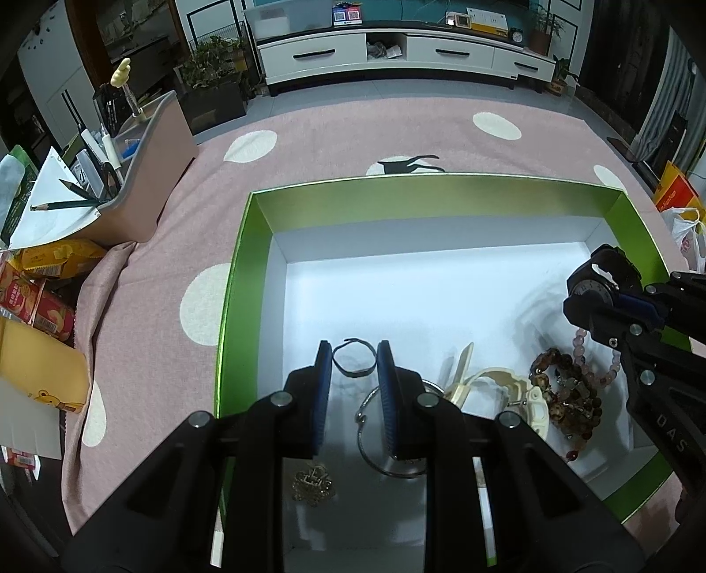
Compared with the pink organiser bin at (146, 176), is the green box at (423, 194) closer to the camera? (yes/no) Yes
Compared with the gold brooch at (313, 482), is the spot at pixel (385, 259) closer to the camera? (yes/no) No
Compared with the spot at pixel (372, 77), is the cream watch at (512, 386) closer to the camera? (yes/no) Yes
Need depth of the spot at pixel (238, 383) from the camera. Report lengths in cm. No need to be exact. Looks like 10 centimeters.
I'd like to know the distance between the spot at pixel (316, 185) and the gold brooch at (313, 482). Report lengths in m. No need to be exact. About 0.16 meters, straight-line.
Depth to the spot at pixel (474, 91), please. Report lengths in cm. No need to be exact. That's 126 centimeters.
